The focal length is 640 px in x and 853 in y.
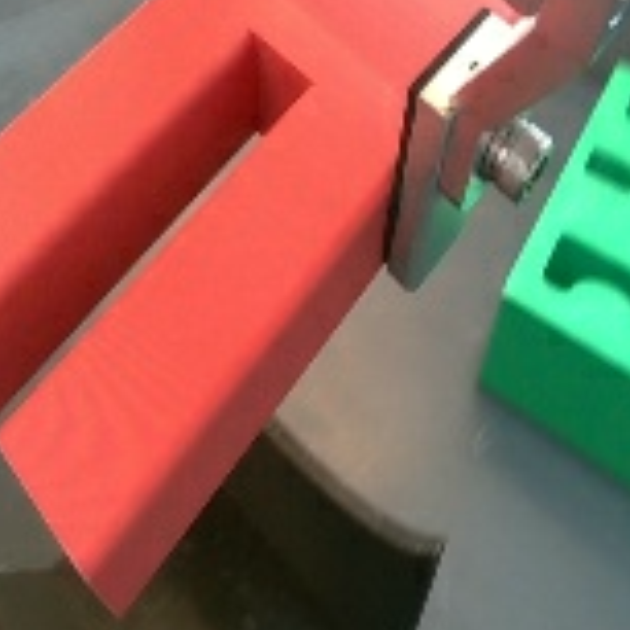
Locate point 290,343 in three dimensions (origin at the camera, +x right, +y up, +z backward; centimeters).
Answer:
(-0.5, -0.4, -11.8)

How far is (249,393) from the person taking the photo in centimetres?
11.3

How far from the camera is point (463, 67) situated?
111 mm

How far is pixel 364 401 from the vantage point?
0.332m

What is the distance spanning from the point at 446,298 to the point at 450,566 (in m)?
0.130

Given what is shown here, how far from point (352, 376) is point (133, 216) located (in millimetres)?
217

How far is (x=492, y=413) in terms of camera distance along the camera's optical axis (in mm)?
337

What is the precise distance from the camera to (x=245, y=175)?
0.121 metres

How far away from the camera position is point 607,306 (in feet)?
1.031

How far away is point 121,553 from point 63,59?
14.14 inches

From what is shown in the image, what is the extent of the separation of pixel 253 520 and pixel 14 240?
0.592 ft

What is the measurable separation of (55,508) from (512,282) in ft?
0.849

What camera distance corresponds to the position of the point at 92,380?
0.106 meters

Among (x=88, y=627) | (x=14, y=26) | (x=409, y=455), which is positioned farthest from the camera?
(x=14, y=26)

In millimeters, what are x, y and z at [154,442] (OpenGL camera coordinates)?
(-26, -15, -103)

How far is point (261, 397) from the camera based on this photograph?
11.9cm

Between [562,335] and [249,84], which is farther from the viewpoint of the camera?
[562,335]

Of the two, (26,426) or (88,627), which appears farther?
(88,627)

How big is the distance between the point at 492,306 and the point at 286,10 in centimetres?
27.0

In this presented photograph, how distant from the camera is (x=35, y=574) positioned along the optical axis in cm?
24.6

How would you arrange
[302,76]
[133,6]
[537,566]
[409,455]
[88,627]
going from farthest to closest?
1. [133,6]
2. [409,455]
3. [537,566]
4. [88,627]
5. [302,76]

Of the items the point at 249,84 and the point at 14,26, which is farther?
the point at 14,26

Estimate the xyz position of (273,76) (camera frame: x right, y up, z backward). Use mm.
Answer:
(-9, 40, -139)
